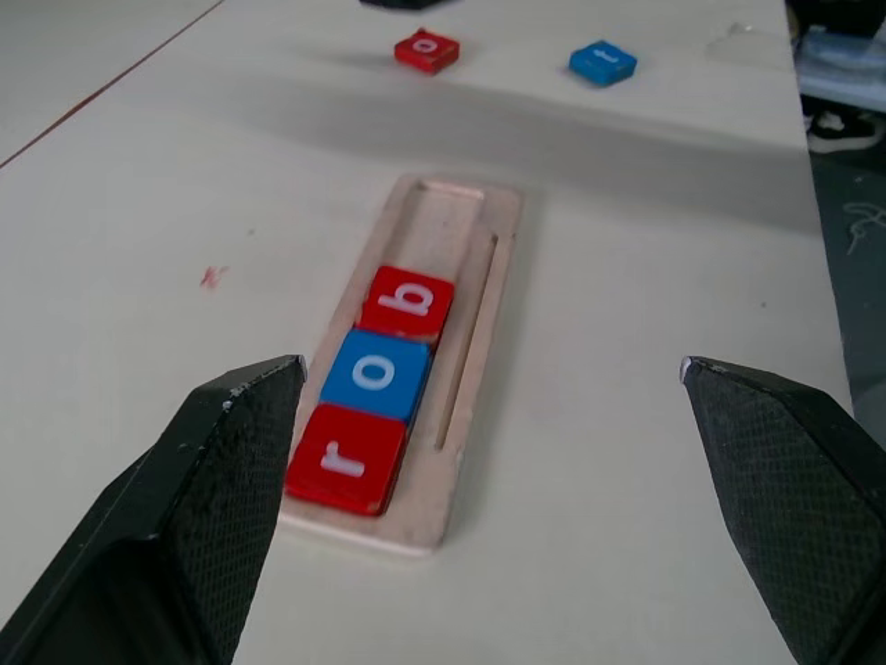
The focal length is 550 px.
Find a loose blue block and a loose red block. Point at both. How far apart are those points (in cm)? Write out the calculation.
Loose blue block: pixel (602, 64), depth ≈ 31.9 cm
Loose red block: pixel (425, 50), depth ≈ 31.3 cm
Gap in the image plane ≈ 10.4 cm
Depth gap = 31.9 - 31.3 = 0.6 cm
Total distance = √(gap in the image plane² + depth gap²) = √(10.4² + 0.6²) = 10.4 cm
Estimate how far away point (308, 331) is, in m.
0.198
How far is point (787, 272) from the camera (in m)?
0.238
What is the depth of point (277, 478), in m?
0.088
